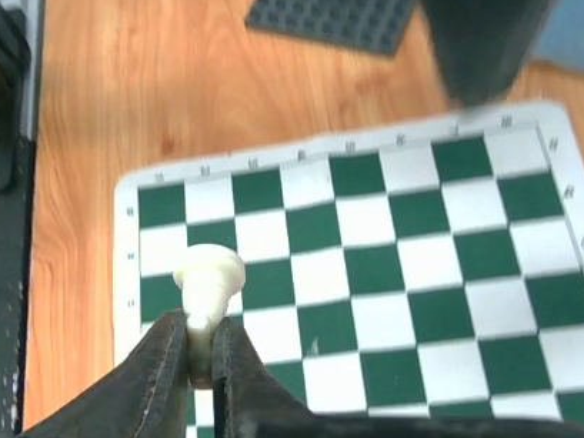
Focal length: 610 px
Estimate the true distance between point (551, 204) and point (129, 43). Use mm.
368 mm
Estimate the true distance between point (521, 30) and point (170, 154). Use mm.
360 mm
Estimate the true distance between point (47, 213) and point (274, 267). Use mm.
193 mm
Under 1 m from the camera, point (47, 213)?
Yes
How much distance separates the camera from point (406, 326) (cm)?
40.6 cm
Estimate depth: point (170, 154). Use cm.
48.6 cm
